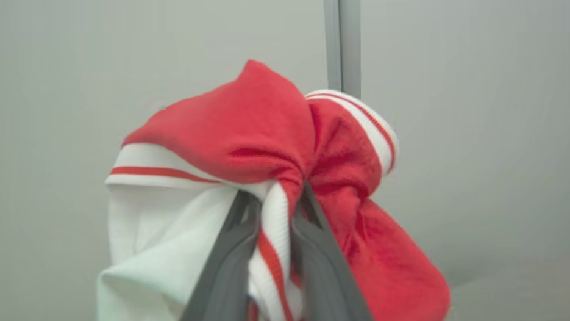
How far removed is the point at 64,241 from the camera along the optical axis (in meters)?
0.54

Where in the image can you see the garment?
[258, 130]

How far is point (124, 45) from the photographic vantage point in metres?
0.46

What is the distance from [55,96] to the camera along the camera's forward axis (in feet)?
1.48

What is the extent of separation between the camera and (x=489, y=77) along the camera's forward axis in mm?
639

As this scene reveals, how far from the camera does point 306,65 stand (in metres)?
0.54

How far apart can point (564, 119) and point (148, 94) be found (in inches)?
36.78

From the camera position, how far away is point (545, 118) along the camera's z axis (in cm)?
69.9

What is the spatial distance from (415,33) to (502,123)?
0.31 metres

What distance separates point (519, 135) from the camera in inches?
27.64

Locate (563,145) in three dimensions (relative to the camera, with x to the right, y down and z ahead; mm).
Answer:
(705, -38, 736)

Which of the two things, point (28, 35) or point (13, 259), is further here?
point (13, 259)

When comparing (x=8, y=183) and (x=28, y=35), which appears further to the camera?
(x=8, y=183)

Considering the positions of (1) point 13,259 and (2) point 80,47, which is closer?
(2) point 80,47

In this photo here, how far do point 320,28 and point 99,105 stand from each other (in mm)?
393

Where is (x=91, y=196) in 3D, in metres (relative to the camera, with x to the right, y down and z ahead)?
(-0.356, 0.066, 0.535)

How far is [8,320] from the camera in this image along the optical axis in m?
0.49

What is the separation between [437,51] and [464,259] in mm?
569
